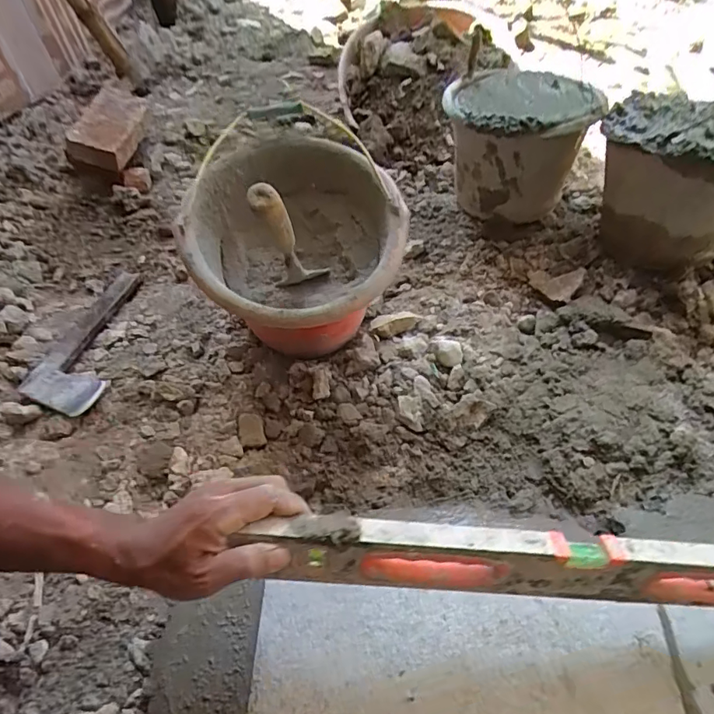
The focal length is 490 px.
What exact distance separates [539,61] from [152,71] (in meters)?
1.171

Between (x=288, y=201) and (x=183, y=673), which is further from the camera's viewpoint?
(x=288, y=201)

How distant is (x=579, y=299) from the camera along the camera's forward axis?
32.95 inches

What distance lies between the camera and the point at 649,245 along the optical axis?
2.773ft

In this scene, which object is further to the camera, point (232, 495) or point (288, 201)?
point (288, 201)

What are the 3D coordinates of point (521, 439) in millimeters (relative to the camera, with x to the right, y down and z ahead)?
(222, 114, 640)

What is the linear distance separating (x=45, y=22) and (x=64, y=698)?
1692 millimetres

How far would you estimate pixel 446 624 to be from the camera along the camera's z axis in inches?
17.48

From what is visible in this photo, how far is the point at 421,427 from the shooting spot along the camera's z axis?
0.649 m

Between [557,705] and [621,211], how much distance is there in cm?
78.2

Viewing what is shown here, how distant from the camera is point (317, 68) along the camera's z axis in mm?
1583

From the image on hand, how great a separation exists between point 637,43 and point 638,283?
1206 mm

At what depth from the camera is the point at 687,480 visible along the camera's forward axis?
588 mm

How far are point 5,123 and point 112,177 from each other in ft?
1.014

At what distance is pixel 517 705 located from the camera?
399mm

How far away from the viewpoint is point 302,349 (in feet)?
2.485

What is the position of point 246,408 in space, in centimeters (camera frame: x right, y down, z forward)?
(-15.6, 7.8, 69.4)

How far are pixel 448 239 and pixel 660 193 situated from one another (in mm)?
356

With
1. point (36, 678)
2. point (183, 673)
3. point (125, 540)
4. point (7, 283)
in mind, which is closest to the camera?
point (125, 540)

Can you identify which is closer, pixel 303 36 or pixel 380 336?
pixel 380 336

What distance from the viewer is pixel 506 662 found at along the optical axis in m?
0.421

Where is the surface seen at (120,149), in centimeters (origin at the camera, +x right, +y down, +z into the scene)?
(-48.2, -41.3, 108.3)

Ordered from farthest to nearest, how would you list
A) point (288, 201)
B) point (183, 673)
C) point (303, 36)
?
point (303, 36), point (288, 201), point (183, 673)
